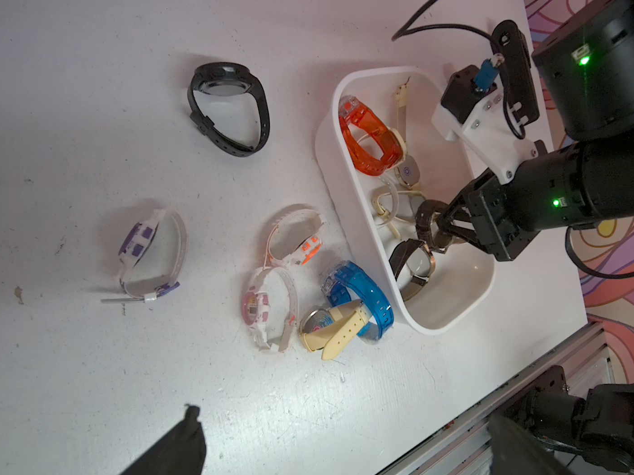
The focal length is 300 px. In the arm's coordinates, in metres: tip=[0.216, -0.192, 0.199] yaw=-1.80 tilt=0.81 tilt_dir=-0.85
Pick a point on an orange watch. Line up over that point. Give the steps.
Orange watch: pixel (354, 113)
Going straight down, the gripper lands at: (226, 364)
Error right in the picture: about 0.103 m
Error up in the picture: about 0.224 m
Picture right, in the arm's axes = (cos(yaw), sin(yaw)) = (cos(-1.80), sin(-1.80)) = (-0.227, -0.974)
Picture up, in the arm's axes = (-sin(yaw), cos(yaw)) = (0.974, -0.227)
Move = error right * picture right + error up * picture up = 0.103 * (-0.227, -0.974) + 0.224 * (0.974, -0.227) = (0.195, -0.151) m
Goal = tip + move = (0.216, -0.192) + (0.195, -0.151) = (0.411, -0.343) m
Distance to move = sqrt(0.195^2 + (-0.151)^2) = 0.247 m
Lined up before the move (within 0.02 m)? 0.247 >= 0.02, so no
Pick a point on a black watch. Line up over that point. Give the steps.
Black watch: pixel (219, 77)
Going straight down, the gripper lands at: (226, 364)
Error right in the picture: about -0.024 m
Error up in the picture: about 0.210 m
Picture right, in the arm's axes = (cos(yaw), sin(yaw)) = (cos(-1.80), sin(-1.80)) = (-0.227, -0.974)
Picture up, in the arm's axes = (-sin(yaw), cos(yaw)) = (0.974, -0.227)
Move = error right * picture right + error up * picture up = -0.024 * (-0.227, -0.974) + 0.210 * (0.974, -0.227) = (0.210, -0.024) m
Goal = tip + move = (0.216, -0.192) + (0.210, -0.024) = (0.426, -0.216) m
Distance to move = sqrt(0.210^2 + (-0.024)^2) = 0.211 m
Lined up before the move (within 0.02 m)? 0.211 >= 0.02, so no
